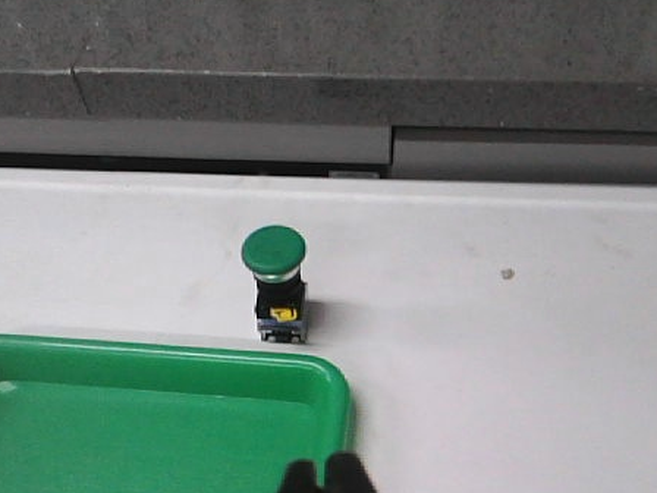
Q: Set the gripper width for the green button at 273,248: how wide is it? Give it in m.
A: 0.037 m
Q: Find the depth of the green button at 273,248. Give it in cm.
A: 42.1 cm
